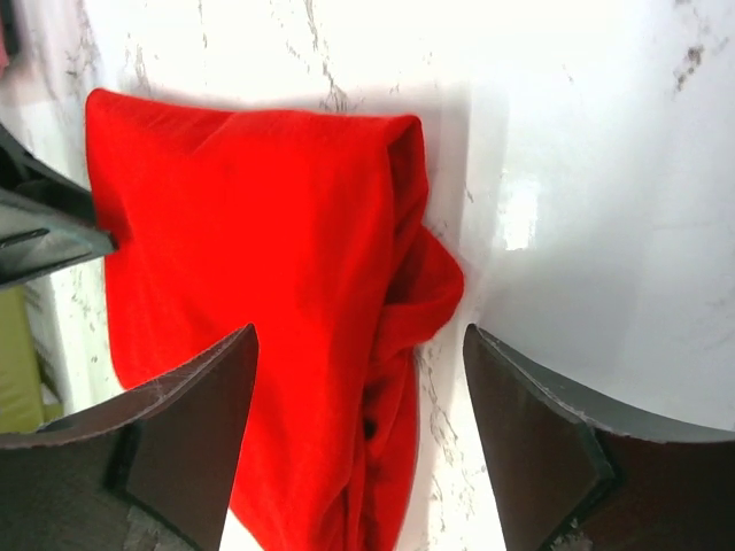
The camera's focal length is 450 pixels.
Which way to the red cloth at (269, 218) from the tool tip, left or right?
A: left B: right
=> A
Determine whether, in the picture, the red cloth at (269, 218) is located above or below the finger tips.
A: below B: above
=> B
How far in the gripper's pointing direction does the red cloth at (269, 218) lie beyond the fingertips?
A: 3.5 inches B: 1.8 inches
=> B
